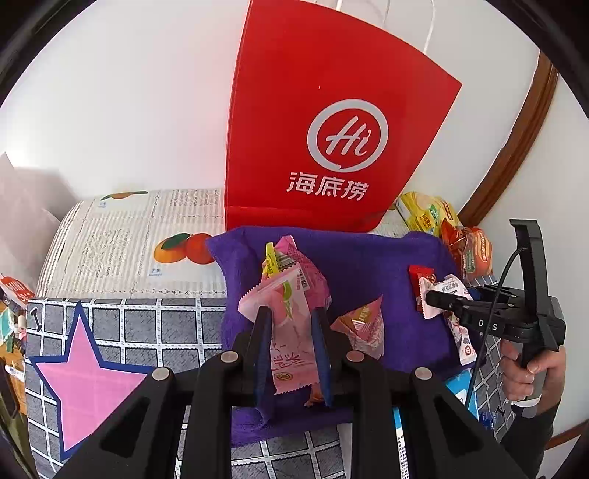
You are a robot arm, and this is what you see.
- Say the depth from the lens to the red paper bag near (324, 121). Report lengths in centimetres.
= 17.6
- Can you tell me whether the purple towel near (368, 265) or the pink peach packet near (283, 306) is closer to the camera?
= pink peach packet
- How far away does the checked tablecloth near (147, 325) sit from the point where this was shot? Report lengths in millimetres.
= 188
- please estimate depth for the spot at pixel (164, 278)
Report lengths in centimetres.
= 22.8
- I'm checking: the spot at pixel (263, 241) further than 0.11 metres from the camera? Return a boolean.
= true
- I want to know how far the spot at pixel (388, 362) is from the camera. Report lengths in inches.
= 8.8
